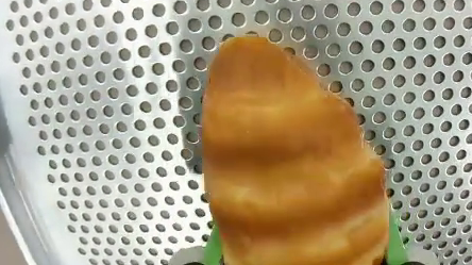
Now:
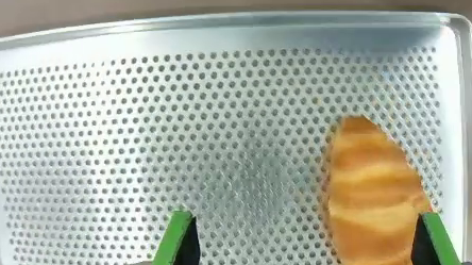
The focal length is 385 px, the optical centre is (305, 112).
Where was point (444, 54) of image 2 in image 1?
out of view
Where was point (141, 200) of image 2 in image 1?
hidden
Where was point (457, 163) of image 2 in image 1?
out of view
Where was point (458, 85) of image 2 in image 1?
out of view
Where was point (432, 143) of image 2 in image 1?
out of view
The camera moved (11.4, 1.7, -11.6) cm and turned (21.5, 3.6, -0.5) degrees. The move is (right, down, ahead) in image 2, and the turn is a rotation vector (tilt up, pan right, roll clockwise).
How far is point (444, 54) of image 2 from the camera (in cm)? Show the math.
Same point in image 1: out of view, so can't triangulate
Depth by eye: about 28.2 cm
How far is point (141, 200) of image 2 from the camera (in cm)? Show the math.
Same point in image 1: hidden, so can't triangulate
Depth by eye: about 25.1 cm
